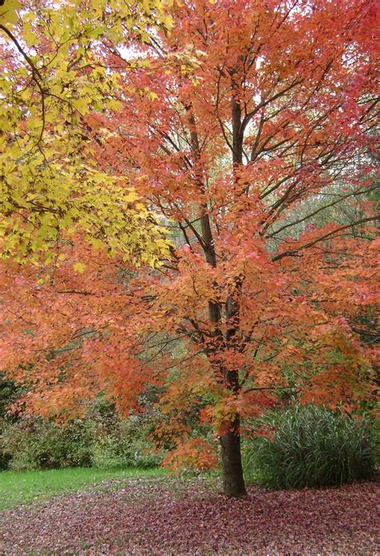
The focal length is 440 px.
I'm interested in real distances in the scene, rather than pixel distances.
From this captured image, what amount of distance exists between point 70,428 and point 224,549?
8065 mm

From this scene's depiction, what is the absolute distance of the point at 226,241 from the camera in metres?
4.54

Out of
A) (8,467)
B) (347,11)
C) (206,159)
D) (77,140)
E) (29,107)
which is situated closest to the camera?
(29,107)

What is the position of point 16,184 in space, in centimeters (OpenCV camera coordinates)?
(-114, -61, 289)

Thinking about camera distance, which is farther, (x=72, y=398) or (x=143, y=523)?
(x=143, y=523)

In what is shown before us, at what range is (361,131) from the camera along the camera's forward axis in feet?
17.6

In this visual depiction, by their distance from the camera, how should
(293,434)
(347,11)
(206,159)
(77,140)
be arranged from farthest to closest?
(293,434), (206,159), (347,11), (77,140)

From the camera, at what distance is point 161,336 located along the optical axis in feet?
28.6

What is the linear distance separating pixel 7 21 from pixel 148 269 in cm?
411

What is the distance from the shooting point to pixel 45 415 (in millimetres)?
5004

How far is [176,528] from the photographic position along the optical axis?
5.59m

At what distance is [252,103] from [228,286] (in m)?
2.67

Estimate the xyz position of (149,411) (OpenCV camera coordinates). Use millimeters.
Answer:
(-1123, 3690, 12195)

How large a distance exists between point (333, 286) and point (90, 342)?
255cm

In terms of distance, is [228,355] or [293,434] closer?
[228,355]

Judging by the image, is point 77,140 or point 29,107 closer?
point 29,107

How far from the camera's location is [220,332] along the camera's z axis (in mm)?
5832

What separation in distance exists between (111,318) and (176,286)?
0.75 meters

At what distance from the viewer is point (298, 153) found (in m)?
5.81

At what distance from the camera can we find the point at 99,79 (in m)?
3.21

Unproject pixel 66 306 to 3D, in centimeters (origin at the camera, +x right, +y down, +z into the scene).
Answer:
(-132, 30, 468)

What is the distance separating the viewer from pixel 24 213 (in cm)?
389

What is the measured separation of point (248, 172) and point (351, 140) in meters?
1.25
